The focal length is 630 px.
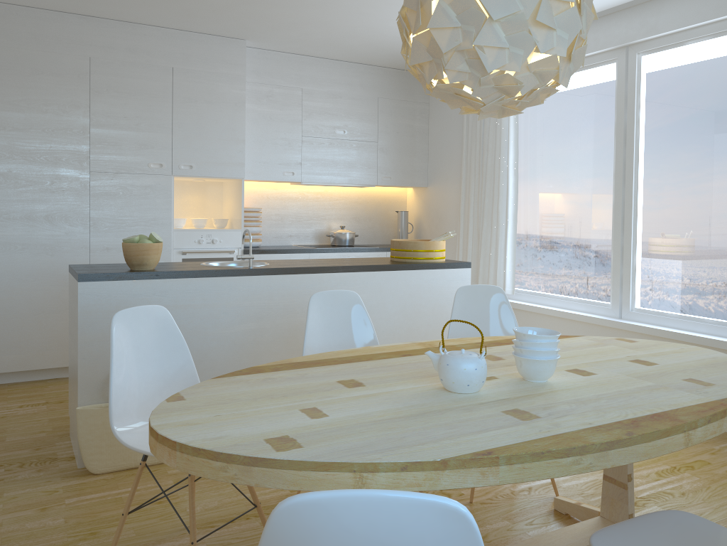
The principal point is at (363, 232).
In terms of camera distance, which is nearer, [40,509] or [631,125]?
[40,509]

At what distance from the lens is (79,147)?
466cm

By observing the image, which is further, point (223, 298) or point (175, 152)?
point (175, 152)

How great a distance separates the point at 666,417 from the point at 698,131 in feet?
9.49

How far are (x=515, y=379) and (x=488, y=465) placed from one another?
69cm

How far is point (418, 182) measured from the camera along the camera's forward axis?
6373mm

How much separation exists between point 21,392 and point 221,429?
350 cm

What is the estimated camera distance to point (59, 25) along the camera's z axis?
15.0ft

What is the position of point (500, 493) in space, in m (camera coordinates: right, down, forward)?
(0.62, 1.18, 2.85)

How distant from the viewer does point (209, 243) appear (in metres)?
5.17

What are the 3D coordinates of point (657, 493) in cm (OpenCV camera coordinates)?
(134, 119, 287)

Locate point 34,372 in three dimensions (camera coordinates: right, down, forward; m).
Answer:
(-2.43, 1.03, 4.64)

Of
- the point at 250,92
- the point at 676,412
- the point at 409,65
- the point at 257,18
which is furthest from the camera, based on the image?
the point at 250,92

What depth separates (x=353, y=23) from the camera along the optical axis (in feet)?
15.6

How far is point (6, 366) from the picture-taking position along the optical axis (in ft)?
14.7

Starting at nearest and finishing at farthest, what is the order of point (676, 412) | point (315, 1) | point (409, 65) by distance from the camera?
point (676, 412)
point (409, 65)
point (315, 1)

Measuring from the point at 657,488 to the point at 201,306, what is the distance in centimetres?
240

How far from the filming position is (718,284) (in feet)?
12.7

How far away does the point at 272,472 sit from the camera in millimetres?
1354

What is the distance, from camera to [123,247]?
3272 millimetres

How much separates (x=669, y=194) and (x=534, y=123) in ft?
4.59

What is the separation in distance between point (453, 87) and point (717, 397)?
1.22 metres

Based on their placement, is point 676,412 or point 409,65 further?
point 409,65
